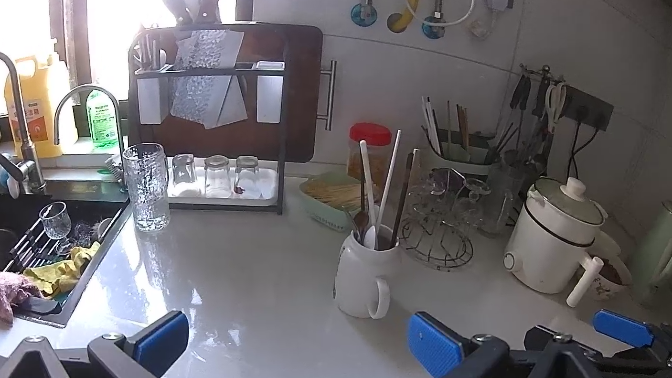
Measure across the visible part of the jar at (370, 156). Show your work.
Real span ≈ 9.0 cm
Edge pixels: (348, 154), (389, 158)
Span in the image = √((389 - 348)² + (158 - 154)²) = 41 px
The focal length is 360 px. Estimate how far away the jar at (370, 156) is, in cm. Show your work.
Depth = focal length · real span / span in the image = 360 · 9.0 / 41 = 79.0 cm
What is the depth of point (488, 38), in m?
0.659
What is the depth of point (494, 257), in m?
0.687
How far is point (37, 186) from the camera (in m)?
0.768
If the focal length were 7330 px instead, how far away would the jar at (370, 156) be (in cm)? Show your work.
Depth = focal length · real span / span in the image = 7330 · 9.0 / 41 = 1609.0 cm
